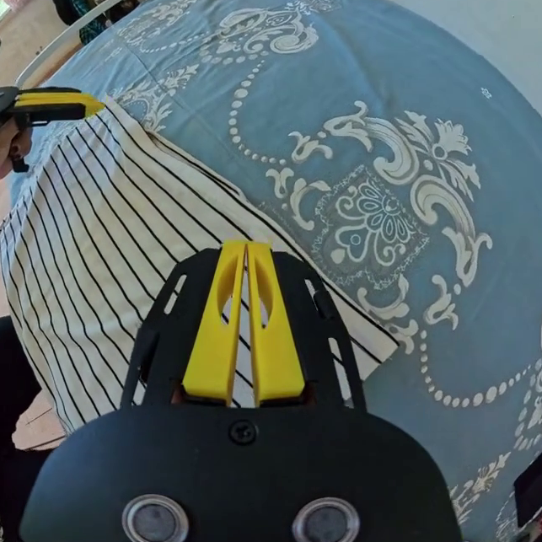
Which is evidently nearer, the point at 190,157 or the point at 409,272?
the point at 409,272

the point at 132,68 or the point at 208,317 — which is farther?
the point at 132,68

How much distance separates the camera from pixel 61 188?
271 mm

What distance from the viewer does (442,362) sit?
205 millimetres

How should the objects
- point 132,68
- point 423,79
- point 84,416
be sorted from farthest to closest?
1. point 132,68
2. point 423,79
3. point 84,416

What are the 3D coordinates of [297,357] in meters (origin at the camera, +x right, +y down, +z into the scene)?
(0.008, 0.027, 0.070)

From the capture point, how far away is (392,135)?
0.240 metres

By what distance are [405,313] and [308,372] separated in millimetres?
197

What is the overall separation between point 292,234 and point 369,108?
0.203 m

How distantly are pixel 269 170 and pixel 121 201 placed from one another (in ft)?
0.622

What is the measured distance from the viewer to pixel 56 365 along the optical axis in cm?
21.1

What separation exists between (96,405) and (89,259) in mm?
182

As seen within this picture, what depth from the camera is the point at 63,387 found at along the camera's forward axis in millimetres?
202

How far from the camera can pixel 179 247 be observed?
0.767ft

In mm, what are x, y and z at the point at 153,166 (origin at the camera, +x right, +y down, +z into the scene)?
(-148, -132, 256)

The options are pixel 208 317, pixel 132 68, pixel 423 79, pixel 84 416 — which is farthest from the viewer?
pixel 132 68

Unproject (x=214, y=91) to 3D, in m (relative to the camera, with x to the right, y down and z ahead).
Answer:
(-0.079, -0.268, 0.281)

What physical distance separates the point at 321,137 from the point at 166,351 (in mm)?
277

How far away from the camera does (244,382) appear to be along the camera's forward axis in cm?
21.1

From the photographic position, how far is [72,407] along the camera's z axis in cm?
19.5

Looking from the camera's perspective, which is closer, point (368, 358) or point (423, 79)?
point (368, 358)

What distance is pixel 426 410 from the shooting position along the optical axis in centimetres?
19.9

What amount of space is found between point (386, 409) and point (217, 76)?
1.628 feet
